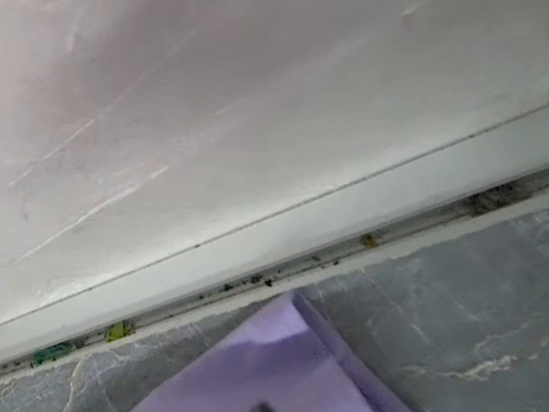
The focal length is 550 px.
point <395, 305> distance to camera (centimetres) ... 26
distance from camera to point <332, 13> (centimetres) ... 17
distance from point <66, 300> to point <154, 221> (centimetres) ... 10
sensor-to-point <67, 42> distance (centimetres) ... 13
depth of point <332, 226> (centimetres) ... 29
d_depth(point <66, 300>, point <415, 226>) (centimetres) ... 4
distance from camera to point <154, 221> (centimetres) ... 26
